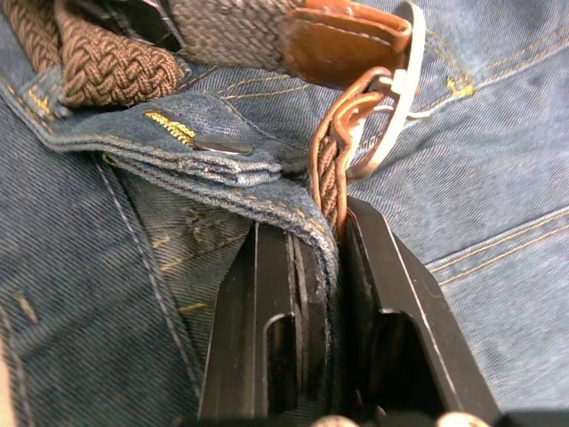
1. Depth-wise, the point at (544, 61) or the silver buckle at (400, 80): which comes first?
the silver buckle at (400, 80)
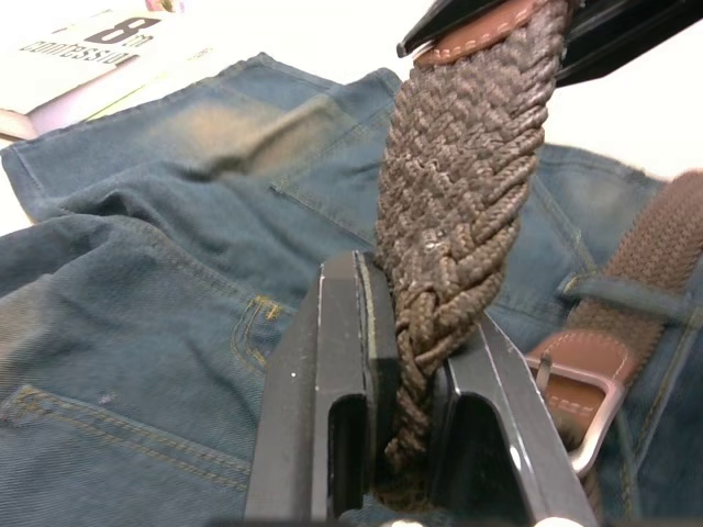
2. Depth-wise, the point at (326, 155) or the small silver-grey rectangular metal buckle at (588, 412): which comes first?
the small silver-grey rectangular metal buckle at (588, 412)
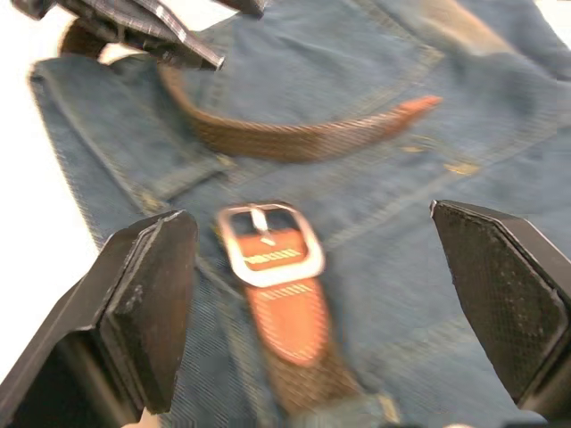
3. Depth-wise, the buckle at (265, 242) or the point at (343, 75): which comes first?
the buckle at (265, 242)
